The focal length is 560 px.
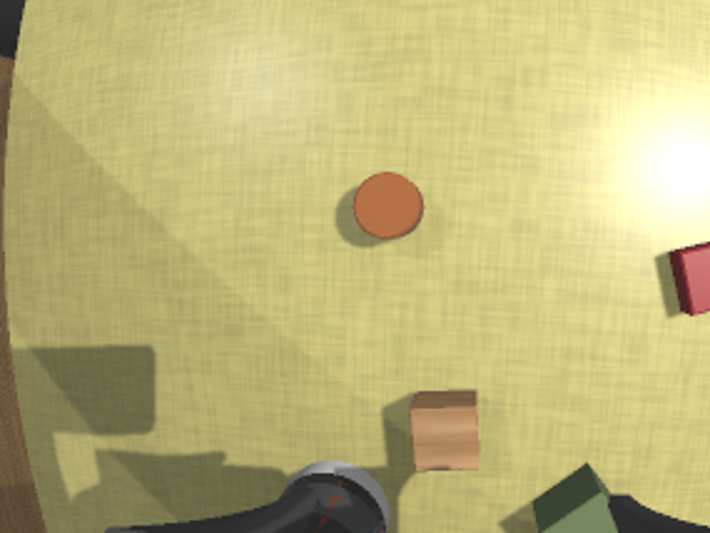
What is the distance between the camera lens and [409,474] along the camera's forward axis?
0.256 m

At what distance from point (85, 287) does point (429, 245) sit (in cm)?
18.7

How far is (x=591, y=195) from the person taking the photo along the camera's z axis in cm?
23.1

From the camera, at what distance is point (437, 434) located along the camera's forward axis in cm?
22.3

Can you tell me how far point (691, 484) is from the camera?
22.6 cm

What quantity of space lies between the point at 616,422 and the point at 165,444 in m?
0.234

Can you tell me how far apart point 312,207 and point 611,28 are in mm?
160

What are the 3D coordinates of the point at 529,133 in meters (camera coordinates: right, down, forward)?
(0.074, -0.061, 0.236)

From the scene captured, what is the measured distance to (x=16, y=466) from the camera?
1.113m

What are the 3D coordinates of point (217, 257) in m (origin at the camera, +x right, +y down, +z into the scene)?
(-0.067, -0.006, 0.269)

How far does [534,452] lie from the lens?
0.243 metres

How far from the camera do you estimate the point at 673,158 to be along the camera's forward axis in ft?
0.729

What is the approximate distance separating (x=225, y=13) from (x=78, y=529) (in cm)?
30.8

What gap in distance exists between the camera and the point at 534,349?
24.0 centimetres
